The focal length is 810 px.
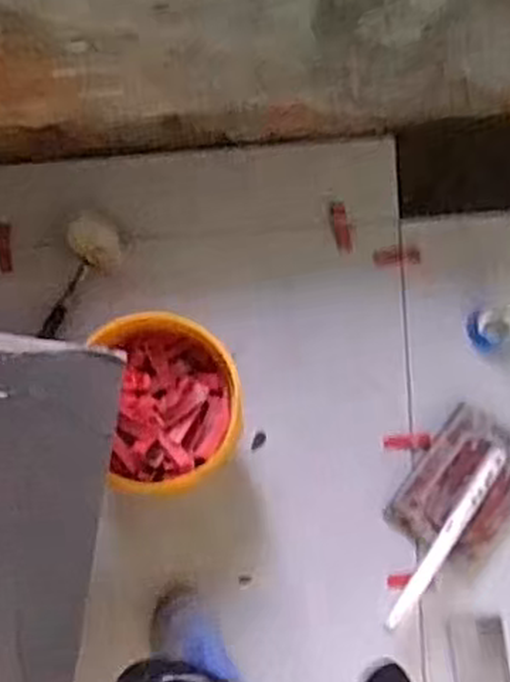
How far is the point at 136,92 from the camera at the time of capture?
1.29 m

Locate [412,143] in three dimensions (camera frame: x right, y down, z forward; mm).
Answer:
(243, -301, 1438)

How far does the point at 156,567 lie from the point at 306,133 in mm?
750

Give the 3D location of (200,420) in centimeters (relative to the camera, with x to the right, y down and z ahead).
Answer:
(-7.8, 11.5, 115.9)

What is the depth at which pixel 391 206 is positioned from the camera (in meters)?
1.43

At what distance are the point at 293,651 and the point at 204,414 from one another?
448mm

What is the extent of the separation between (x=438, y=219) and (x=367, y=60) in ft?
1.09

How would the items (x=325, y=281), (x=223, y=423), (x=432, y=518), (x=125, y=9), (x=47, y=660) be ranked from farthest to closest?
(x=325, y=281)
(x=432, y=518)
(x=223, y=423)
(x=125, y=9)
(x=47, y=660)

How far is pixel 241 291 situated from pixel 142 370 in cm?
33.0

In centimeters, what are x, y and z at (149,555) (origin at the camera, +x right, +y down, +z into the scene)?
(-17.2, 35.3, 129.3)

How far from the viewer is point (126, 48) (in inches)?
43.24

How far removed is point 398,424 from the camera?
1370 mm

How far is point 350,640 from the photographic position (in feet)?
4.24

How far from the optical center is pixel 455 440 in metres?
1.31

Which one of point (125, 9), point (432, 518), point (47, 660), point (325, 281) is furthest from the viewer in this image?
point (325, 281)

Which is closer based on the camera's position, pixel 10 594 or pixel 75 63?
pixel 10 594

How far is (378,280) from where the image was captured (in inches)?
55.83

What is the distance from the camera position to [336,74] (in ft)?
4.07

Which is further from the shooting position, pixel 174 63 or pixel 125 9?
pixel 174 63

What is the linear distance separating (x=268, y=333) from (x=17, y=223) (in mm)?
464

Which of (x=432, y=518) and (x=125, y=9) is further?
(x=432, y=518)

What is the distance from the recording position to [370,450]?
1370 millimetres

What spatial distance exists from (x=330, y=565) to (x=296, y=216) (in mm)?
586
